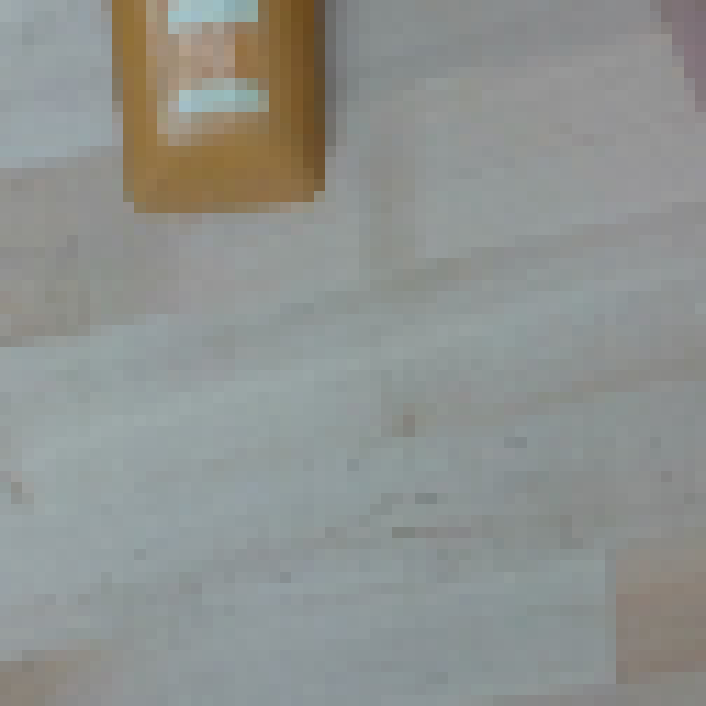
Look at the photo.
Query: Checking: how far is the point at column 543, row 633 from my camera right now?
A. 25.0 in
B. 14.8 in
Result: B.
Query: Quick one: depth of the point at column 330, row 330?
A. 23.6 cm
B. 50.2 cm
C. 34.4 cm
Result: C.
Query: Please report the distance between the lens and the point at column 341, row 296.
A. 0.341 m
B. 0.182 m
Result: A.
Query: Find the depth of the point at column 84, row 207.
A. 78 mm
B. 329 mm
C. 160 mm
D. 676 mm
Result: B.
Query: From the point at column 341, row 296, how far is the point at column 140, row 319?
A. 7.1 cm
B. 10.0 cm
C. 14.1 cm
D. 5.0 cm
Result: D.
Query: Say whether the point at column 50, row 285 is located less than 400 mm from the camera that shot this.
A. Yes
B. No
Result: A.
